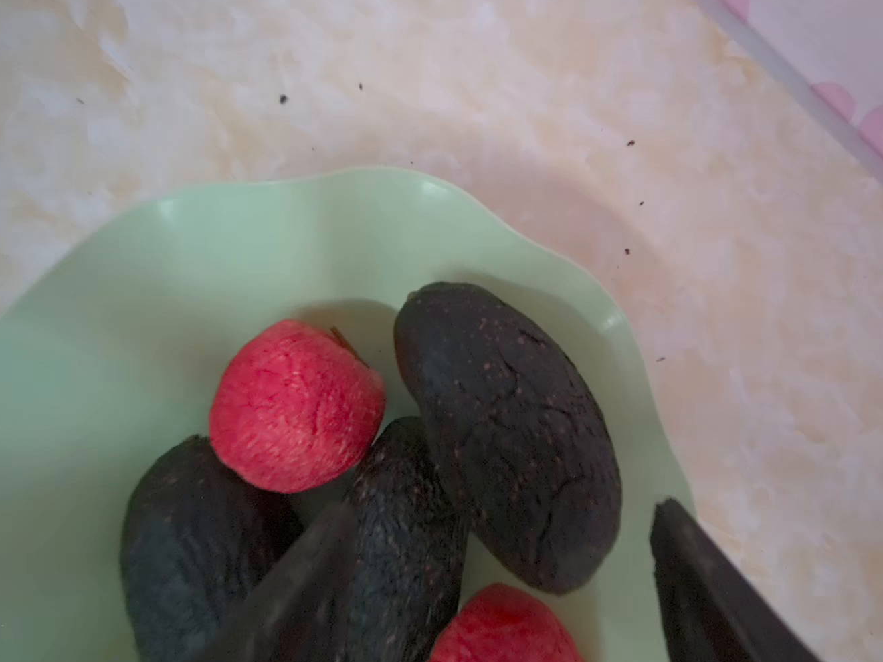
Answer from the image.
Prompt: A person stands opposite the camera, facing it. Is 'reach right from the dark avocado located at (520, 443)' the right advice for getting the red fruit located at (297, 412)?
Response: yes

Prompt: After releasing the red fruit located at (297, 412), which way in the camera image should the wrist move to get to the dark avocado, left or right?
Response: right

